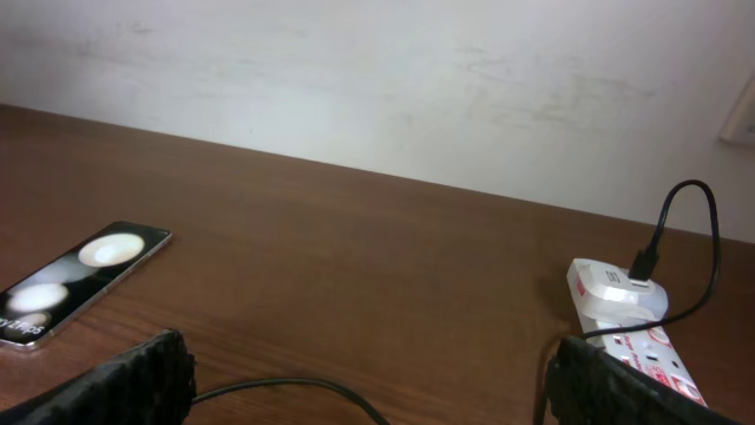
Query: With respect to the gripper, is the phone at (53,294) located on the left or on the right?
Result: Going by the photo, left.
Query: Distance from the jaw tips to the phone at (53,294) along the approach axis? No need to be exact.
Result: Something like 7 in.
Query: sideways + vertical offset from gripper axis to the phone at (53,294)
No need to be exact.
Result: The gripper should go 11 in to the left and 5 in down.
